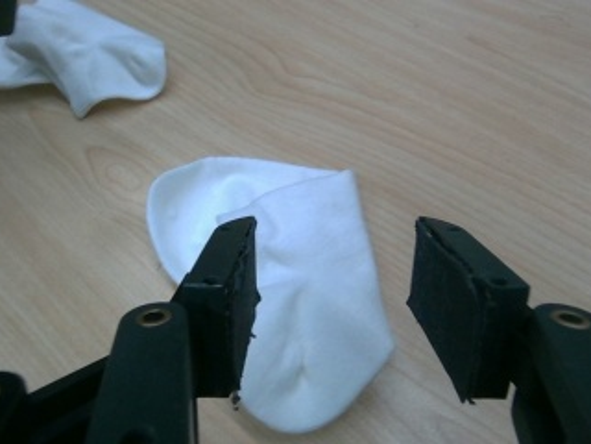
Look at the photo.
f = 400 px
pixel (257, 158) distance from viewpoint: 214 mm
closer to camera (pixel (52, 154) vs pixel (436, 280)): pixel (436, 280)
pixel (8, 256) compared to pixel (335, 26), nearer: pixel (8, 256)
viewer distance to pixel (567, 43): 264 mm
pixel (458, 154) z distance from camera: 212 mm
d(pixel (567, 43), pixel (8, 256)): 351 mm
